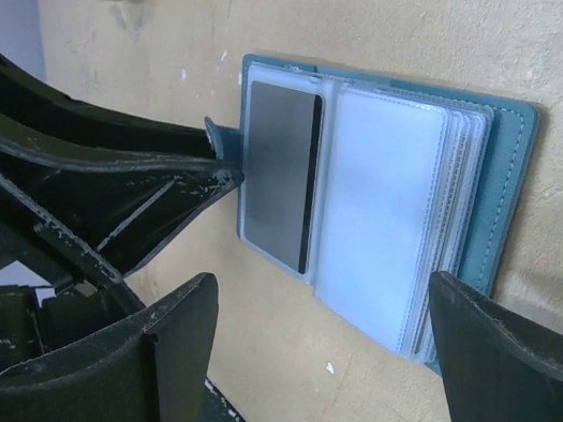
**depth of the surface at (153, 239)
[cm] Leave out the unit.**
24.0

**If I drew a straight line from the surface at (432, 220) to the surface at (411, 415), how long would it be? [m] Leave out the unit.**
0.094

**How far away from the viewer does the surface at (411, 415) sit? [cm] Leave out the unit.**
19.4

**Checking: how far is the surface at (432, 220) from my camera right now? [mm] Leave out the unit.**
156

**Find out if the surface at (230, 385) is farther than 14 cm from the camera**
Yes

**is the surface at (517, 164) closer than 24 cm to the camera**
Yes

